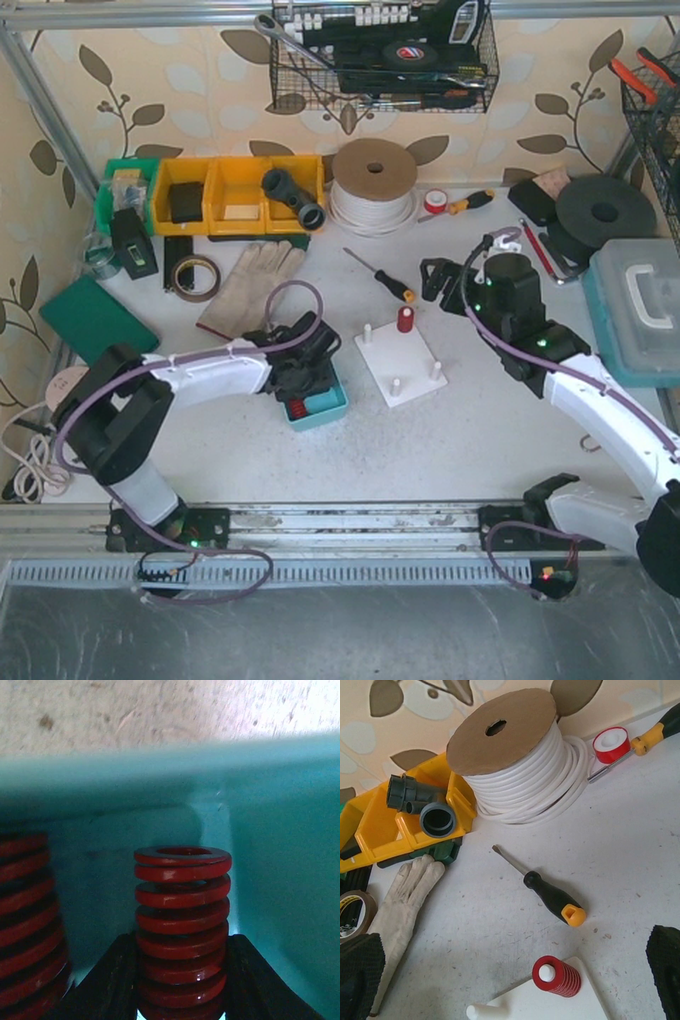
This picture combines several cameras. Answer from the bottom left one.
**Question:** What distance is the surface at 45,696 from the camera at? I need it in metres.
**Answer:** Close to 0.088 metres.

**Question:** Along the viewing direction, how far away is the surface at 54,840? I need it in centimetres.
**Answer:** About 9.3 centimetres.

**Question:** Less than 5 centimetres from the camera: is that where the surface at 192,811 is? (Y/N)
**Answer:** N

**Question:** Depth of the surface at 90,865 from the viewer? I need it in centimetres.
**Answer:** I'd say 9.7 centimetres.

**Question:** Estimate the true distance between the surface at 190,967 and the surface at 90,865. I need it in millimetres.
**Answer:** roughly 48 millimetres

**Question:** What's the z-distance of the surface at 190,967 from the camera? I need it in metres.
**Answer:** 0.075 metres from the camera.

